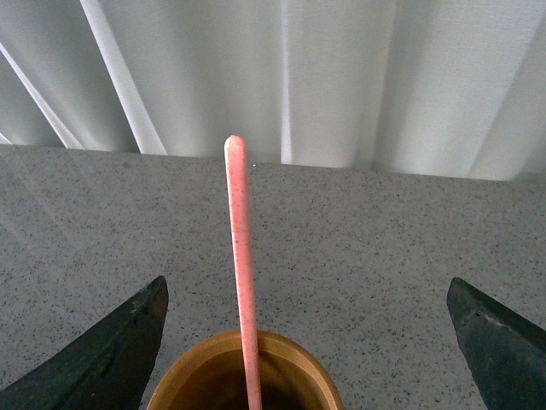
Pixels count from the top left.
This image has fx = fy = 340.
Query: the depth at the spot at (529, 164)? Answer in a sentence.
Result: The camera's distance to the spot at (529, 164) comes out to 37.3cm.
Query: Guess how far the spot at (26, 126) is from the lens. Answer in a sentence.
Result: From where the picture was taken, the spot at (26, 126) is about 49.3cm away.
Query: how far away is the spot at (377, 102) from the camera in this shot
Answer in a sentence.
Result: The spot at (377, 102) has a depth from the camera of 36.7cm.
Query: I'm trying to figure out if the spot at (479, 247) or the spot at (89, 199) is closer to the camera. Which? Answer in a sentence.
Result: Of the two, the spot at (479, 247) and the spot at (89, 199), the one nearest the camera is the spot at (479, 247).
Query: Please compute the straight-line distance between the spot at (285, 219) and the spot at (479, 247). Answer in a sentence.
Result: The real-world distance between the spot at (285, 219) and the spot at (479, 247) is approximately 19.4cm.
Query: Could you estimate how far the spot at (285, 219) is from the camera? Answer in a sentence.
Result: The spot at (285, 219) lies at roughly 37.0cm from the camera.
